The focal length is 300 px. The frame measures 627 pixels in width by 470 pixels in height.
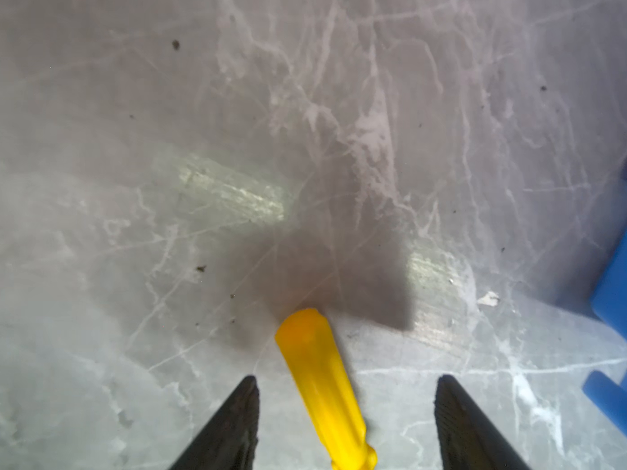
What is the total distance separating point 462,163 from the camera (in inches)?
3.51

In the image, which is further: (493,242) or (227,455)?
(493,242)

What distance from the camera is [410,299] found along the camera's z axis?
0.11 meters

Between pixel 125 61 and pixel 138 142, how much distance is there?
0.067 ft

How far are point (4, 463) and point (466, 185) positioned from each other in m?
0.20

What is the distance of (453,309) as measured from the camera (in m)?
0.11

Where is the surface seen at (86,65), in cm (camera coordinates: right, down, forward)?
(-6.2, -4.4, 9.0)

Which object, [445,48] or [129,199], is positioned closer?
[445,48]

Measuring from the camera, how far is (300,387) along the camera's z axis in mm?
106

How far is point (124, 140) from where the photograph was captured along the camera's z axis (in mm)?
95

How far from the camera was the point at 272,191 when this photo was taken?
0.319 feet

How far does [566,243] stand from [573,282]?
0.01 meters

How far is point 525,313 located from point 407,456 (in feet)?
0.25

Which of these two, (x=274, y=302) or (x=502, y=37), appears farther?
(x=274, y=302)

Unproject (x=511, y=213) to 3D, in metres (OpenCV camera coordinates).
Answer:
(0.066, -0.007, 0.093)

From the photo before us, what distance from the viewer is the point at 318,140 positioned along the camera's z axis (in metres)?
0.09

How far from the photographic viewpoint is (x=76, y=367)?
12.0 cm

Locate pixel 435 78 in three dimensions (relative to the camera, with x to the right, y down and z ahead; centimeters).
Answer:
(3.6, -4.3, 8.3)

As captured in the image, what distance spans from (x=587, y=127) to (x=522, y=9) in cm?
3.9

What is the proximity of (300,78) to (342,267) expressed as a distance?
0.06 metres

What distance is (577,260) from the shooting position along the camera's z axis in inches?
3.76
